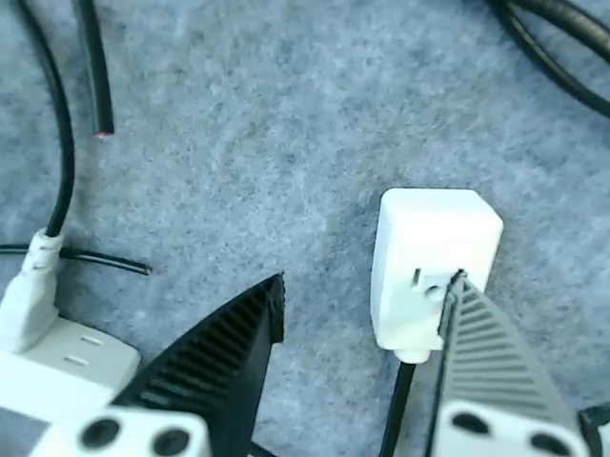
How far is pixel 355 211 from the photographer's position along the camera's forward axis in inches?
5.21

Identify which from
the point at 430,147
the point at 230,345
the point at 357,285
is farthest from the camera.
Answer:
the point at 357,285

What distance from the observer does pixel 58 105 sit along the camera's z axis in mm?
120

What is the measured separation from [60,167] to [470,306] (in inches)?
4.92

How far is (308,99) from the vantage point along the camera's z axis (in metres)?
0.119

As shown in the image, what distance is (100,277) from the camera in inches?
5.91

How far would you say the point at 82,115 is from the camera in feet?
0.411

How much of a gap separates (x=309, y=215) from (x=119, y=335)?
0.088m

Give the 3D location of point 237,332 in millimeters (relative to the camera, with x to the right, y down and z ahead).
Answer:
(-16, 25, 106)

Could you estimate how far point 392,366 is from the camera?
158 mm

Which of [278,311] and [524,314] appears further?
[524,314]

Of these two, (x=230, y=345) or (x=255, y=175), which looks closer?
(x=230, y=345)

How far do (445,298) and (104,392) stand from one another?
0.366 feet

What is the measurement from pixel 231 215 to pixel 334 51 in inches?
2.25

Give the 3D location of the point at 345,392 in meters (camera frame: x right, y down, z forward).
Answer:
(0.016, 0.063, 0.166)

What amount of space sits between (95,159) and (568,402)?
0.608ft

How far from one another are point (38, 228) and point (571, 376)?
0.630 feet

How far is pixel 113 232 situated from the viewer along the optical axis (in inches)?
5.58

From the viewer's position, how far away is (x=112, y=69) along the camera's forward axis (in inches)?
4.68

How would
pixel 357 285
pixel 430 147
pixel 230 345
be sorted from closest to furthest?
pixel 230 345 < pixel 430 147 < pixel 357 285

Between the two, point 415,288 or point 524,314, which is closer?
point 415,288

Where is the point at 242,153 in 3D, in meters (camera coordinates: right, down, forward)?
(-0.018, -0.022, 0.127)

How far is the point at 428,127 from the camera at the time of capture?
0.393 ft
